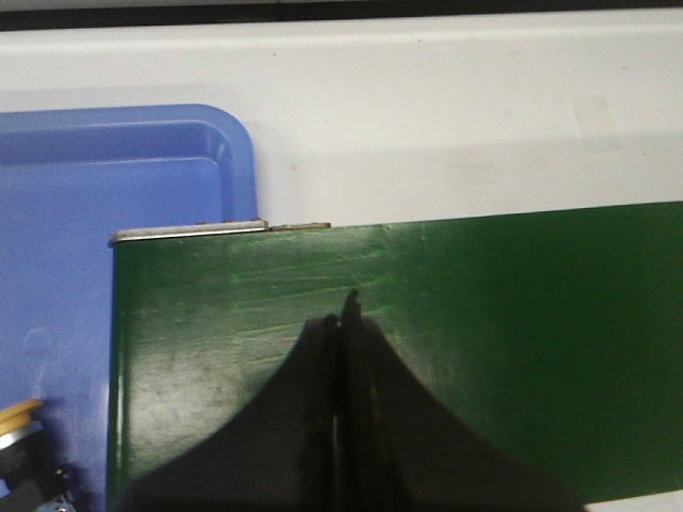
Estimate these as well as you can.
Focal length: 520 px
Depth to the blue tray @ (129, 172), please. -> 13.5 inches
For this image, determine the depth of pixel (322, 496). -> 2.5 inches
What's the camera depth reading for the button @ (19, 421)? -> 10.7 inches
